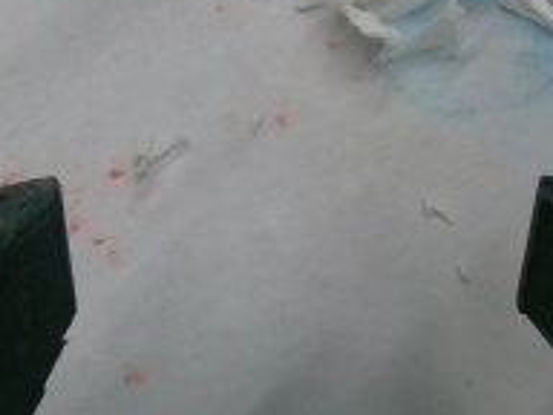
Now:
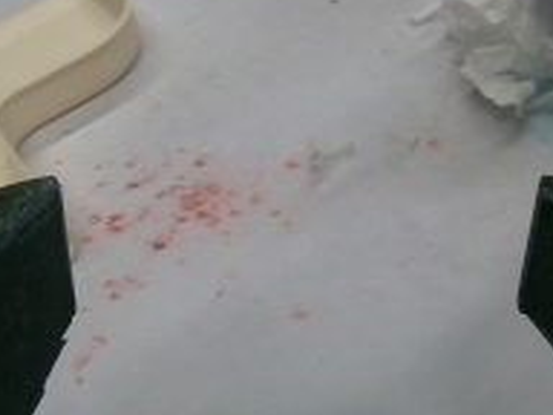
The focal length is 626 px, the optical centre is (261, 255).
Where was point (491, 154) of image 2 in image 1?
[349, 125]
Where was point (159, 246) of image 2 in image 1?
out of view
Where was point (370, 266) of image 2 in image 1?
[215, 298]
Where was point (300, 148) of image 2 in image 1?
[125, 149]
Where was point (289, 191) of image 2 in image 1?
[114, 210]
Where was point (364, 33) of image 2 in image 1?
out of view
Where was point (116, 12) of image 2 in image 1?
out of view
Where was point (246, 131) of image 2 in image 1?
[59, 135]
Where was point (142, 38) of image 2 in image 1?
out of view
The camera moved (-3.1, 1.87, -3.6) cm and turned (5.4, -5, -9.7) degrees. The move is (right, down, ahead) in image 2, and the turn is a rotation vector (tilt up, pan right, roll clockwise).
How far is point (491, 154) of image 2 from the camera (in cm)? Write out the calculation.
In image 1: (349, 125)
Lens distortion: small
Without the rotation = (349, 125) rotated by (-5.4, 5, 9.7) degrees = (420, 205)
Shift in x = 420 - 491 = -71 px
Pixels from centre = 420 - 261 = 159 px
Depth = (focal length × move right - pixels from centre × move ahead) / shift = (626 × (-3.1) - 159 × (-3.6)) / (-71) = (-1940.6 - (-572.4)) / (-71) = -1368.2 / (-71) = 19.3 cm
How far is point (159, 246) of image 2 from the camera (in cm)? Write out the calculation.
In image 1: out of view, so can't triangulate
Estimated depth ≈ 19.4 cm
